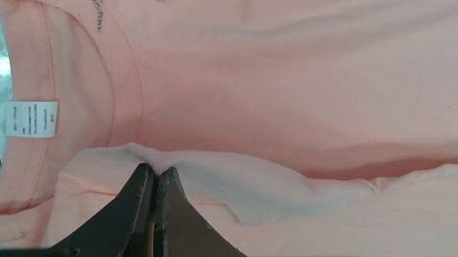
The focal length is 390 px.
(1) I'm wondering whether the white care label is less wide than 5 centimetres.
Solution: Yes.
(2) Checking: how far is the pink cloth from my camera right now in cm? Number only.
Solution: 29.3
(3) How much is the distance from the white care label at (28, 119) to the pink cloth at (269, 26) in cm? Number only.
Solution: 19.0
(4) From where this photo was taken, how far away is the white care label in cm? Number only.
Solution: 26.9
